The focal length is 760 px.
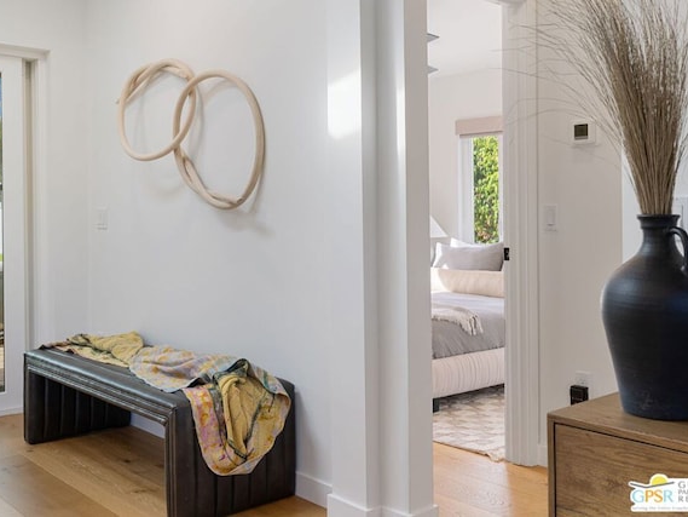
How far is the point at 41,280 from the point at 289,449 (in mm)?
2145

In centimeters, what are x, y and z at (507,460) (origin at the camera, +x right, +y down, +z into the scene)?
(71, 88, 332)

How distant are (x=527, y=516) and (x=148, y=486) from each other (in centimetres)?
149

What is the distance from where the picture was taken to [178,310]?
141 inches

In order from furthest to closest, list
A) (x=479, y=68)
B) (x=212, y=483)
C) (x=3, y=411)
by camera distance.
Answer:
(x=479, y=68)
(x=3, y=411)
(x=212, y=483)

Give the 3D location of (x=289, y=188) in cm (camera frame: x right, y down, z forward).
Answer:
(-21, -27, 291)

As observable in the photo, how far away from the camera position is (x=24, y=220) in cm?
430

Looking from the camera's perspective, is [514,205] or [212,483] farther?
[514,205]

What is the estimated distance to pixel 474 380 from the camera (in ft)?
14.7

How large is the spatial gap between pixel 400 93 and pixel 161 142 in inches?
63.1

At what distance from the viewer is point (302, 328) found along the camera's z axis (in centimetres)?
287

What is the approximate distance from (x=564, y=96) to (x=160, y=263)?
200 cm

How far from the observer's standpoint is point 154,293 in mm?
3763

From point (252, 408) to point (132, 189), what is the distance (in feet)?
5.36

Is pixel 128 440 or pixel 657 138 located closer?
pixel 657 138

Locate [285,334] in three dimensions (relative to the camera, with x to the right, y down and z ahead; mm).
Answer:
(-224, 294, 2954)

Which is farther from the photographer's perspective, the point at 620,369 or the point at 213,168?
the point at 213,168

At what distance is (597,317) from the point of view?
3.01 meters

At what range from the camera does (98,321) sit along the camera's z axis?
4.27 m

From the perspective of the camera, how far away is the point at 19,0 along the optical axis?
4.11 m

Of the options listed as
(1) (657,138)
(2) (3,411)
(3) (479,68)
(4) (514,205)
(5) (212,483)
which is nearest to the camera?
(1) (657,138)

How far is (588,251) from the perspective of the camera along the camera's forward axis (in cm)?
305

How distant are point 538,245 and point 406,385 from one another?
1080 millimetres
